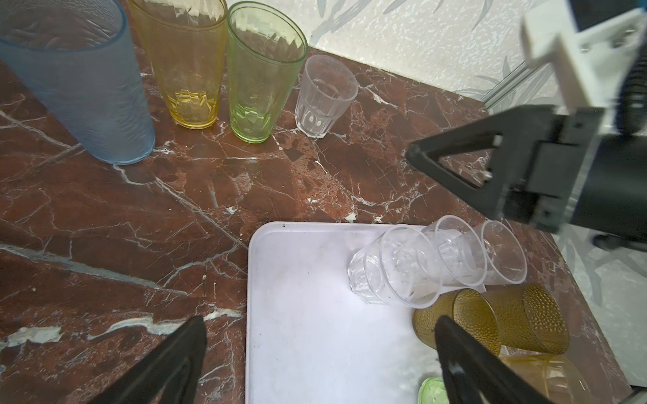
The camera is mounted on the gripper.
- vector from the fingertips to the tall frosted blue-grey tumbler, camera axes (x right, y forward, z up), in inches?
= -8.6, 4.0, 7.0
